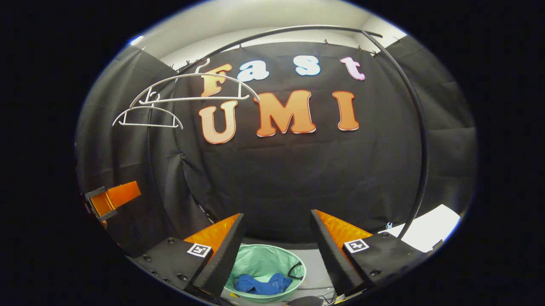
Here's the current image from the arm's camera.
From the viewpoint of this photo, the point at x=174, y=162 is 887 mm away.
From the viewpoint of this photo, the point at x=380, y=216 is 784 mm away.
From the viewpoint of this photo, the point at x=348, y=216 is 824 mm away.
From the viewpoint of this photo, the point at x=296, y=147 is 832 mm away.
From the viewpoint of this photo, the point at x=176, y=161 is 900 mm away.
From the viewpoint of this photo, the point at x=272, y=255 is 467 mm away.
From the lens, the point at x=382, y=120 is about 746 mm away.
